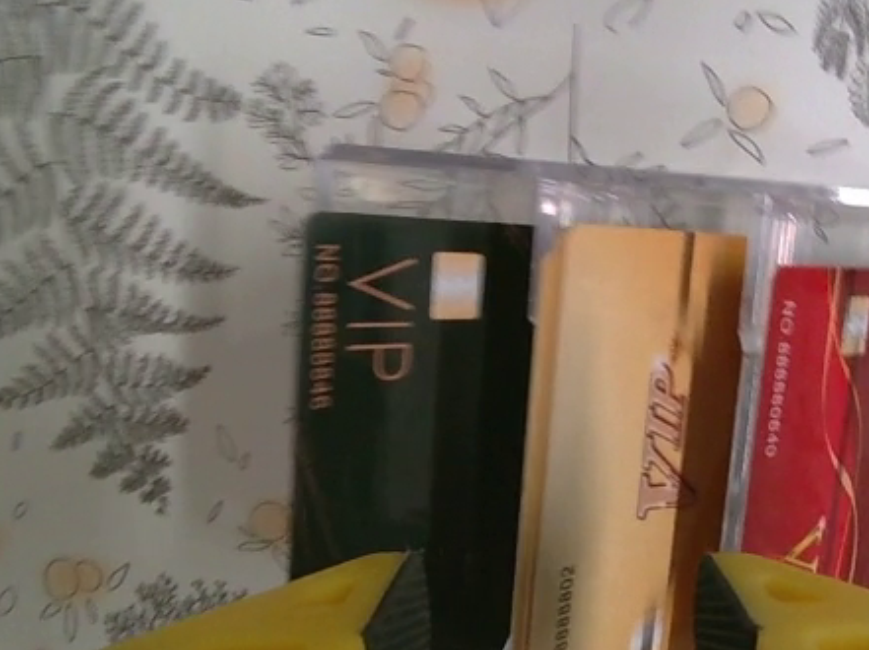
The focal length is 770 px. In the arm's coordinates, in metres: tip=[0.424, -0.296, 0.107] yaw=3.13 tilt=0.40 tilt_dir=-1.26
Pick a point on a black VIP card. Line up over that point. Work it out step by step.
Black VIP card: pixel (393, 406)
Spot straight below the gripper: (585, 506)
Error right in the picture ≈ -0.029 m
Error up in the picture ≈ 0.017 m
Picture right, in the arm's axes = (cos(yaw), sin(yaw)) = (cos(3.13), sin(3.13)) = (-1.000, 0.012)
Picture up, in the arm's axes = (-sin(yaw), cos(yaw)) = (-0.012, -1.000)
Move = error right × picture right + error up × picture up = -0.029 × (-1.000, 0.012) + 0.017 × (-0.012, -1.000) = (0.029, -0.017) m
New position = tip + move = (0.424, -0.296) + (0.029, -0.017) = (0.453, -0.313) m
Distance to move = √(0.029² + (-0.017)²) = 0.034 m
Lined up before moving (within 0.02 m)? 0.034 ≥ 0.02, so no
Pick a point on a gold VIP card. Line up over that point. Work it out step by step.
Gold VIP card: pixel (619, 448)
Spot straight below the gripper: (585, 506)
Error right in the picture ≈ 0.006 m
Error up in the picture ≈ 0.008 m
Picture right, in the arm's axes = (cos(yaw), sin(yaw)) = (cos(3.13), sin(3.13)) = (-1.000, 0.012)
Picture up, in the arm's axes = (-sin(yaw), cos(yaw)) = (-0.012, -1.000)
Move = error right × picture right + error up × picture up = 0.006 × (-1.000, 0.012) + 0.008 × (-0.012, -1.000) = (-0.006, -0.008) m
New position = tip + move = (0.424, -0.296) + (-0.006, -0.008) = (0.418, -0.304) m
Distance to move = √((-0.006)² + (-0.008)²) = 0.010 m
Lined up before moving (within 0.02 m)? 0.010 < 0.02, so yes
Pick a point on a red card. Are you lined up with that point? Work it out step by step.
Red card: pixel (846, 414)
Spot straight below the gripper: (585, 506)
Error right in the picture ≈ 0.047 m
Error up in the picture ≈ 0.010 m
Picture right, in the arm's axes = (cos(yaw), sin(yaw)) = (cos(3.13), sin(3.13)) = (-1.000, 0.012)
Picture up, in the arm's axes = (-sin(yaw), cos(yaw)) = (-0.012, -1.000)
Move = error right × picture right + error up × picture up = 0.047 × (-1.000, 0.012) + 0.010 × (-0.012, -1.000) = (-0.047, -0.009) m
New position = tip + move = (0.424, -0.296) + (-0.047, -0.009) = (0.377, -0.305) m
Distance to move = √((-0.047)² + (-0.009)²) = 0.048 m
Lined up (within 0.02 m)? 0.048 ≥ 0.02, so no
